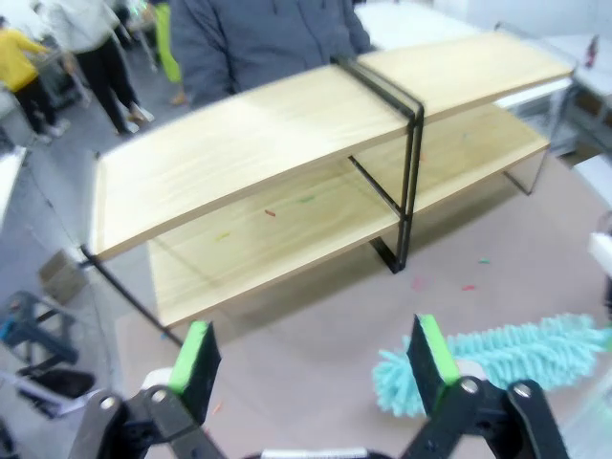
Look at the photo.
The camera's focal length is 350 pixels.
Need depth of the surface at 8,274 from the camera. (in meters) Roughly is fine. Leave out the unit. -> 1.63
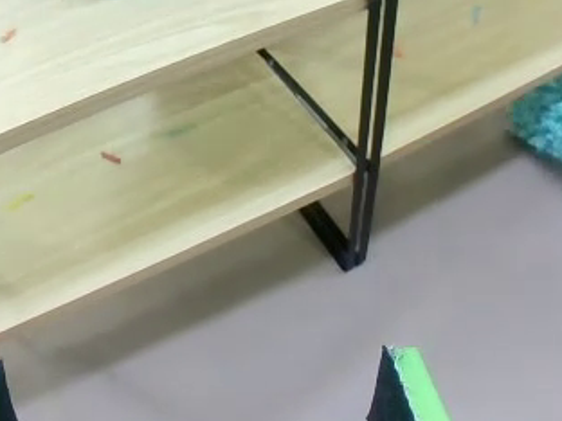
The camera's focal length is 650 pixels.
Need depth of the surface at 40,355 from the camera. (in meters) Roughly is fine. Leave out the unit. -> 0.61
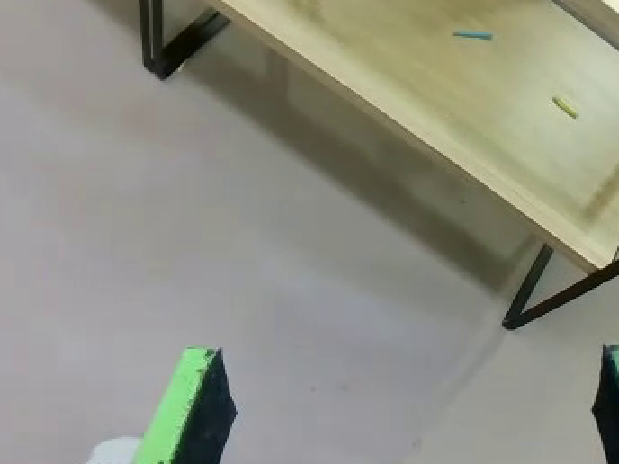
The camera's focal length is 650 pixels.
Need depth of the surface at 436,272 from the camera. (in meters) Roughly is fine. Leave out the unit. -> 0.57
